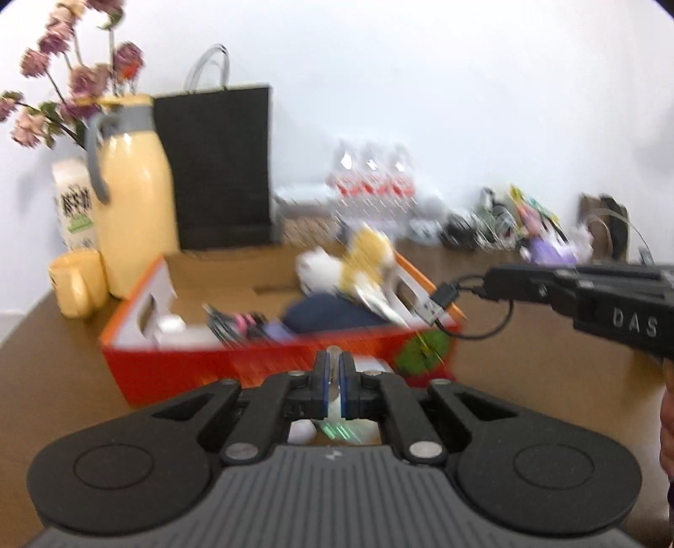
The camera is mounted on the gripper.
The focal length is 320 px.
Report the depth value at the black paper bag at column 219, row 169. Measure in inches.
20.4 in

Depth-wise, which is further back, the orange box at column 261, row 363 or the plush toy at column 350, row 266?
the plush toy

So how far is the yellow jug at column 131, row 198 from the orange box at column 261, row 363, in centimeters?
32.5 cm

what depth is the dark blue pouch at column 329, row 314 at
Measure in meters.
0.332 m

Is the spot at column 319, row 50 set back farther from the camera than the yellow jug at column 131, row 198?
yes

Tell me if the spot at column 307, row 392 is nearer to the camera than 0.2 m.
yes

